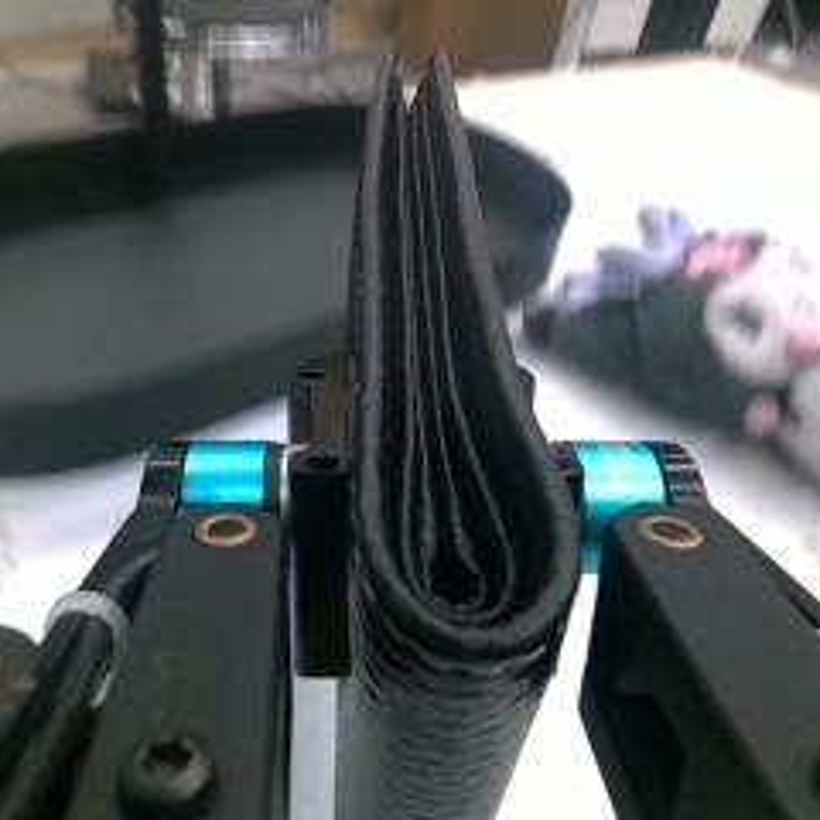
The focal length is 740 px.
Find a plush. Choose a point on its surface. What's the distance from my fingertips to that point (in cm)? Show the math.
Where the fingertips would meet: at (401, 459), depth ≈ 11.4 cm
Plush: at (702, 319), depth ≈ 22.6 cm
Ahead = object depth - fingertip depth = 22.6 - 11.4 = 11.2 cm
Right of the fingertips ≈ 10.1 cm
Down from the fingertips ≈ -3.5 cm
Total distance = √(ahead² + right² + down²) = √(11.2² + 10.1² + (-3.5)²) = 15.5 cm
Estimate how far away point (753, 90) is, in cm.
55.8
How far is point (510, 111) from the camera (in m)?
0.465
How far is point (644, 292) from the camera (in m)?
0.243
